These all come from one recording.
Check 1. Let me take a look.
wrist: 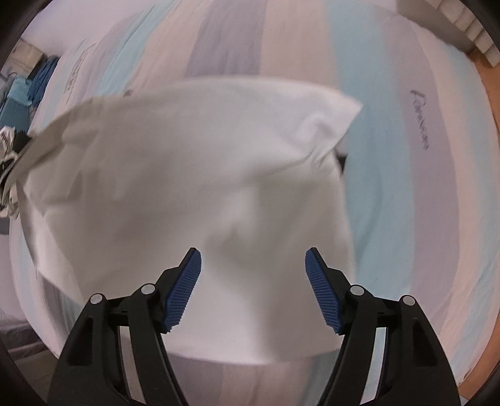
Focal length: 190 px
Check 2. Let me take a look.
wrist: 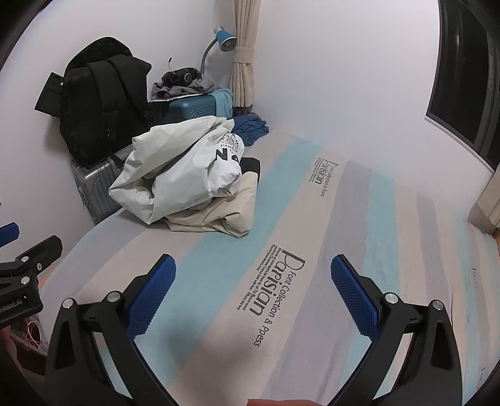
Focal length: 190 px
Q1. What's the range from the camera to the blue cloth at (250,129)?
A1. 0.929 m

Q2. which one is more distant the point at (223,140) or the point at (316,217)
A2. the point at (316,217)

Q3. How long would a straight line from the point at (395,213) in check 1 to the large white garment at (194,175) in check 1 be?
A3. 0.258 m

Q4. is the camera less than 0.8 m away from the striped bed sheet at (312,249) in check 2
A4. yes

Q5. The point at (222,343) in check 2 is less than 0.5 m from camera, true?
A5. yes

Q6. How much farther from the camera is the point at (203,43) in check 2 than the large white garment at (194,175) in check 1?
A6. 0.593 m

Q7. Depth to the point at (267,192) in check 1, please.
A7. 0.199 m

